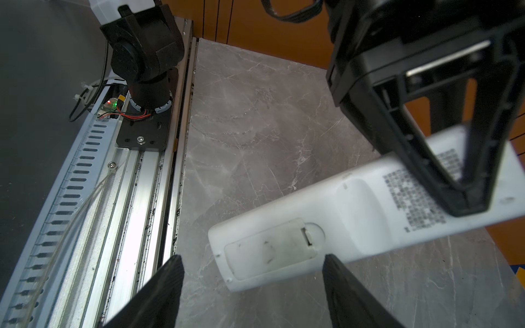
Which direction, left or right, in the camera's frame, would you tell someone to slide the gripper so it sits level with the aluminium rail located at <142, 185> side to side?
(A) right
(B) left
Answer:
(B) left
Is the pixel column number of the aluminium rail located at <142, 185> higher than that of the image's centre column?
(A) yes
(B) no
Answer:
(B) no
